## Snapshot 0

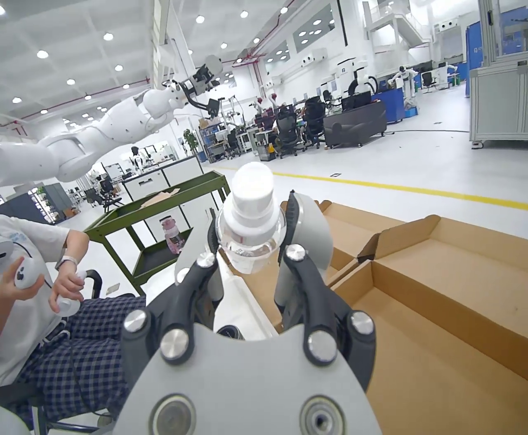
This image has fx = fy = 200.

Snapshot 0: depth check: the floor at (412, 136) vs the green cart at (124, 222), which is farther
the floor
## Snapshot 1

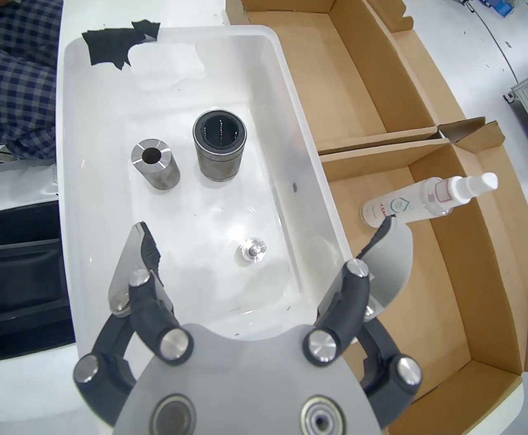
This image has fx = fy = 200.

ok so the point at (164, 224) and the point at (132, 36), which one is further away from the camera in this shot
the point at (164, 224)
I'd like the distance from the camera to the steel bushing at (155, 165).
0.6 feet
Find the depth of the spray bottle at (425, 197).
0.6 feet
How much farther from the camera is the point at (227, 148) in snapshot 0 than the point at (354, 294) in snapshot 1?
21.1 feet
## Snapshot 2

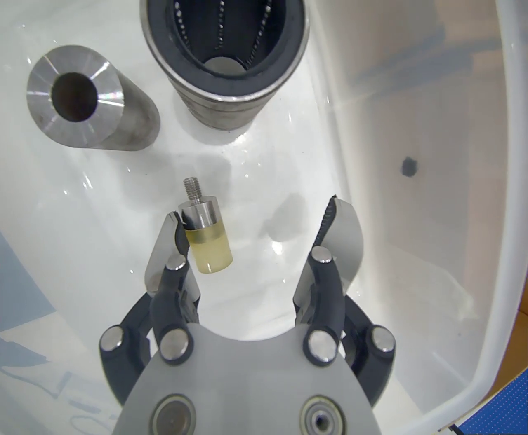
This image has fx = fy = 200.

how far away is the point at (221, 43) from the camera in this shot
0.3 feet
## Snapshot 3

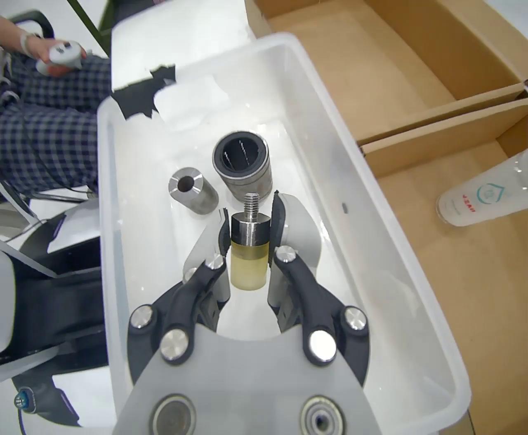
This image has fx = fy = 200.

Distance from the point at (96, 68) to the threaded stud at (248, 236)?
2.0 feet
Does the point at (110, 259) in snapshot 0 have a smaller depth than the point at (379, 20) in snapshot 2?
no
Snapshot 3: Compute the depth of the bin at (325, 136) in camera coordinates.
0.5 feet
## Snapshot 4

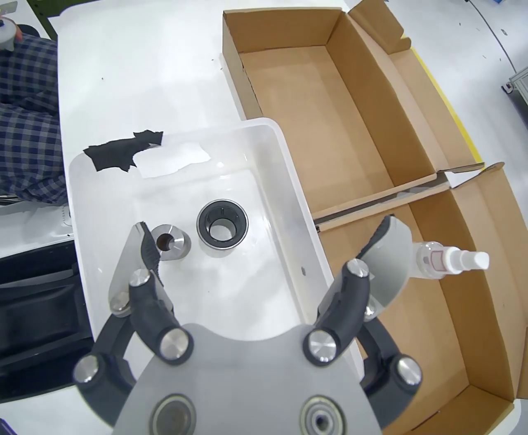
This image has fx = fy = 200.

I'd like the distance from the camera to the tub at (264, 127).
0.7 feet
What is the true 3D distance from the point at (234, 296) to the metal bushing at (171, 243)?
0.3 feet
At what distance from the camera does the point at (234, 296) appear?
0.8 feet
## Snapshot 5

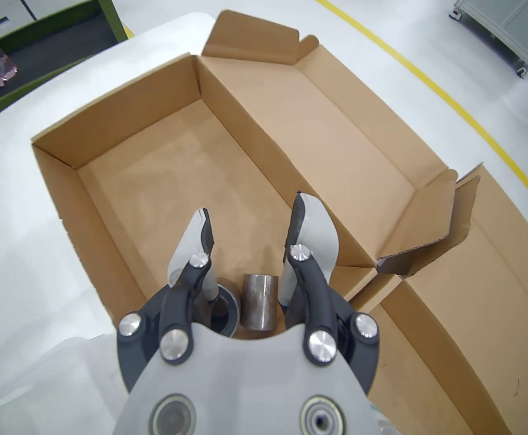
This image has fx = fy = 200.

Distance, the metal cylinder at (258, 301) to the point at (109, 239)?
0.6 feet
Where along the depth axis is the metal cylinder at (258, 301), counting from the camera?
0.6 feet
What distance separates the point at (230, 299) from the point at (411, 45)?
7.2 feet
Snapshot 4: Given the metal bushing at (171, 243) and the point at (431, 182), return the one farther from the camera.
the point at (431, 182)
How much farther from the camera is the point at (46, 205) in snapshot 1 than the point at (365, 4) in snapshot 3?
0.4 feet
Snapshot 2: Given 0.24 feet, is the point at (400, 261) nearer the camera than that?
no
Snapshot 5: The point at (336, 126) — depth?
0.9 feet
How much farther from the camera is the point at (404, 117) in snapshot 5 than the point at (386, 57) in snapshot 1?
2.9 feet
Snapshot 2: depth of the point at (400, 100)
0.3 feet
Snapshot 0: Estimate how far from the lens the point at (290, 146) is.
15.4 feet
